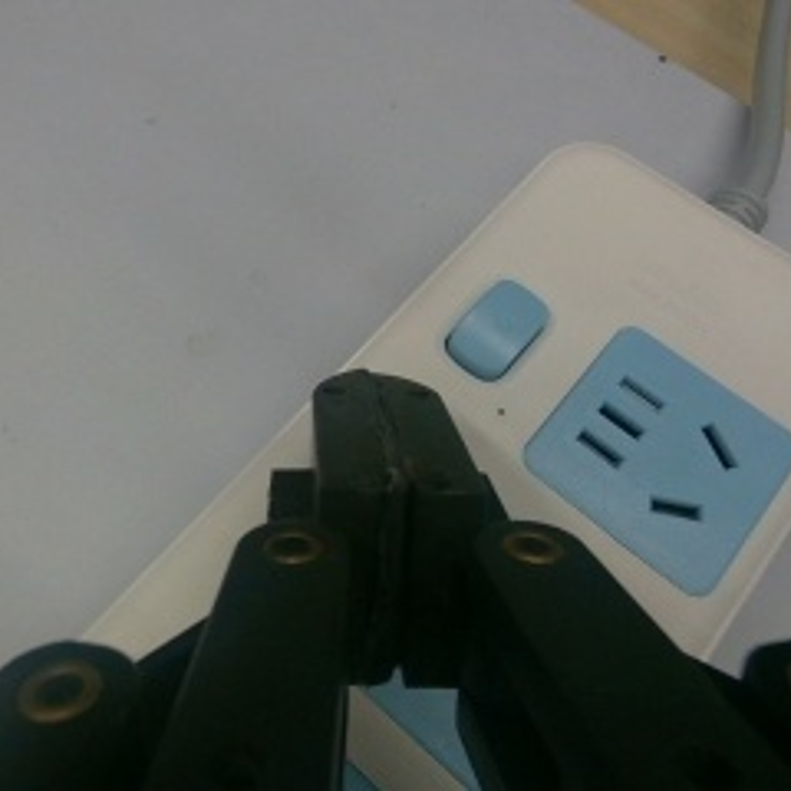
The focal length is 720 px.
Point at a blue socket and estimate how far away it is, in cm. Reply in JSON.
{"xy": [667, 449], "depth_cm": 11.3}
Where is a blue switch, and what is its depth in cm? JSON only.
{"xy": [496, 324], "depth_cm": 12.0}
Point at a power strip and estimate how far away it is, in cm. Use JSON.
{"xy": [634, 410], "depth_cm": 11.5}
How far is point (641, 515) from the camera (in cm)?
10.8
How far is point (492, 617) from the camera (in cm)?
6.6
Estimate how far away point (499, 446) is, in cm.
11.3
